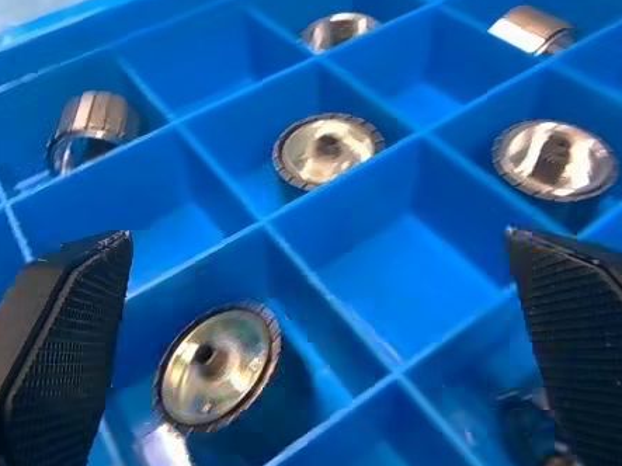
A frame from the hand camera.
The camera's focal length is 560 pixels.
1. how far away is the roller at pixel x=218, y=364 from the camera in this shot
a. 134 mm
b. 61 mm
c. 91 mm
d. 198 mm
a. 134 mm
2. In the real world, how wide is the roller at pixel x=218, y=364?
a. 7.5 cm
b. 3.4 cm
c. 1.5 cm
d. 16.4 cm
b. 3.4 cm
